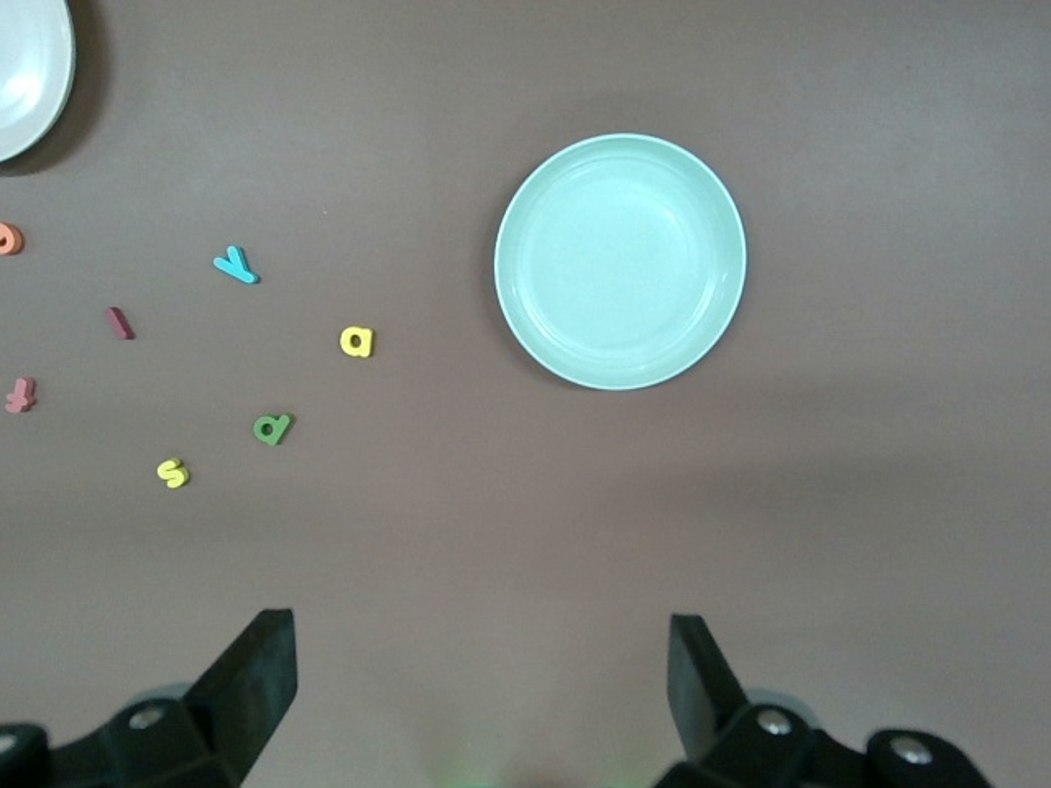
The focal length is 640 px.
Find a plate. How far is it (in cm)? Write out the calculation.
Location: (621, 237)
Edge pixels: (619, 135), (619, 388)
Apparent size = 388 − 135 = 253 px
Real size ≈ 19.8 cm
Depth = focal length × real size / apparent size = 640 × 19.8 / 253 = 50.1 cm
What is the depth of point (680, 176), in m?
0.497
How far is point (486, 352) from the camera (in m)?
0.543
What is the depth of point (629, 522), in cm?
57.9
